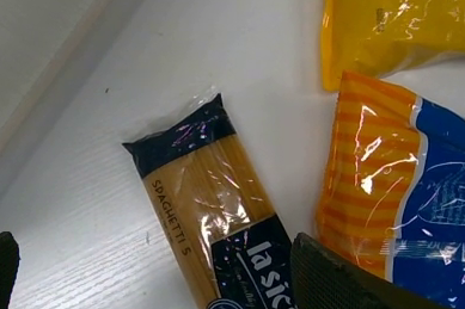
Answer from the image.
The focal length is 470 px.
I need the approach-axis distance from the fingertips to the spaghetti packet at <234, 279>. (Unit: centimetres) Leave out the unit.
7.4
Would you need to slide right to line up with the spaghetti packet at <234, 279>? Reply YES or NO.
YES.
